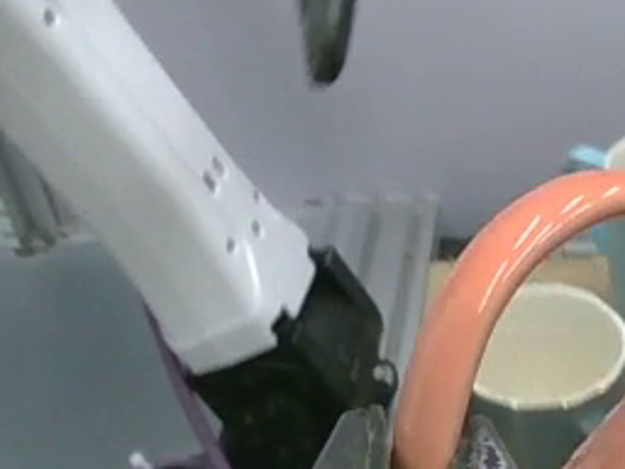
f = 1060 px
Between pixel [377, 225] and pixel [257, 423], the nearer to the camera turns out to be pixel [257, 423].
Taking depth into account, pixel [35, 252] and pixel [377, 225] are 25.4 centimetres apart.
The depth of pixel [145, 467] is 59.8 centimetres.
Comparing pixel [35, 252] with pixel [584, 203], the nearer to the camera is pixel [584, 203].
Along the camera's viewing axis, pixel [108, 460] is 61.1 centimetres out.
